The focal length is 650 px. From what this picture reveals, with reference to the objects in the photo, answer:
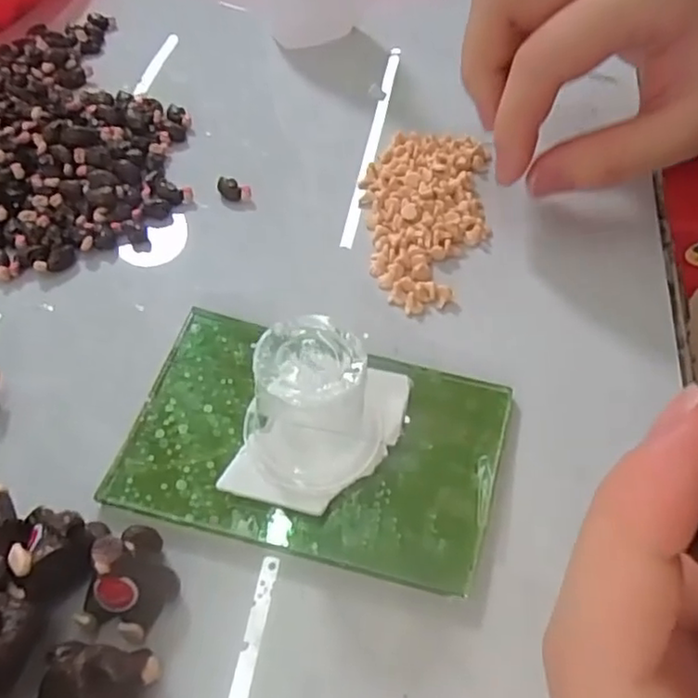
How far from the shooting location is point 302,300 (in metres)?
0.227

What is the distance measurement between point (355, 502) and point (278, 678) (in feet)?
0.149

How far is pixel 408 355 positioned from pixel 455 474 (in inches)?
1.75

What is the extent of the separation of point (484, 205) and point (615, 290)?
0.058 metres

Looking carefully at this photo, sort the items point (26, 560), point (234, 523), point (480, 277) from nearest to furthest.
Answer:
point (26, 560), point (234, 523), point (480, 277)

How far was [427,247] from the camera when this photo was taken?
23.3cm

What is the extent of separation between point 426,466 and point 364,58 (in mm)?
231

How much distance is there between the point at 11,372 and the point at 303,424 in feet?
0.318

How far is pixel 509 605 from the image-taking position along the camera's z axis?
6.64 inches

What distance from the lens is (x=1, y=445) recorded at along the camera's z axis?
0.623 ft

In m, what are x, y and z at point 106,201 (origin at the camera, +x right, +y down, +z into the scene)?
(-0.090, -0.055, 0.236)

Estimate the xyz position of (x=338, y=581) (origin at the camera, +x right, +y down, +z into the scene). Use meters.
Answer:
(-0.003, 0.060, 0.171)

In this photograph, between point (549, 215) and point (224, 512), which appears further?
point (549, 215)

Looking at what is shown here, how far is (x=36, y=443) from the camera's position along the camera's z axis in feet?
0.628

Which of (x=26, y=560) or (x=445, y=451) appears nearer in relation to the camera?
(x=26, y=560)

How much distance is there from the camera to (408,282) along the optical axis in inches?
8.82

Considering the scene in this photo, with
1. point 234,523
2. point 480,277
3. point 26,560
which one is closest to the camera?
point 26,560

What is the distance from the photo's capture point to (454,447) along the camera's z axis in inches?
7.43

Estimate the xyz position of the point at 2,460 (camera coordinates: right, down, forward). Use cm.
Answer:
(-10.1, 3.2, 18.7)

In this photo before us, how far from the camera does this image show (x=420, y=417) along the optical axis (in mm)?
193

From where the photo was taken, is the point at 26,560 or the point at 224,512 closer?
the point at 26,560

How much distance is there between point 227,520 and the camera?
0.570ft

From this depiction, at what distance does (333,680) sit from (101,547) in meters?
0.063
